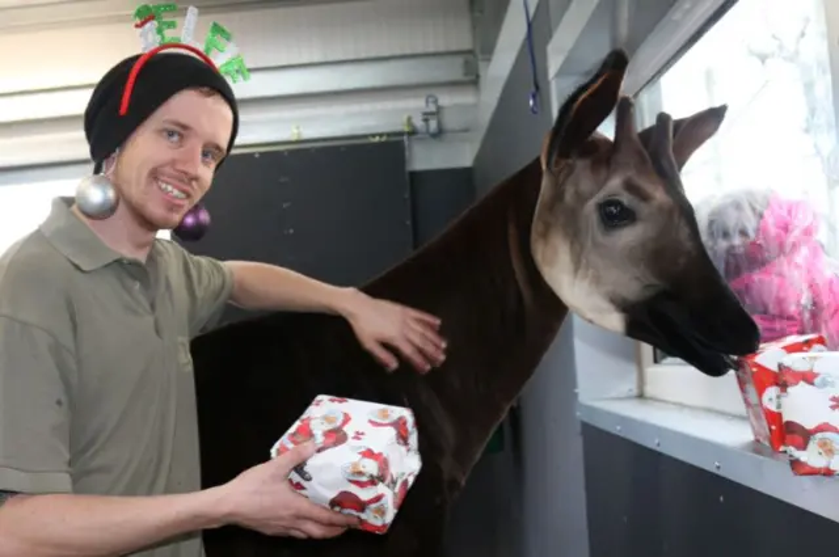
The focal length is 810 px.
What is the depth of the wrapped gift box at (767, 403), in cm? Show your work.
Edges: (820, 334), (771, 449)
True span ≈ 13.4 cm
Apparent span = √((820 - 771)² + (449 - 334)²) = 125 px
Depth = focal length × true span / apparent span = 810 × 13.4 / 125 = 86.8 cm
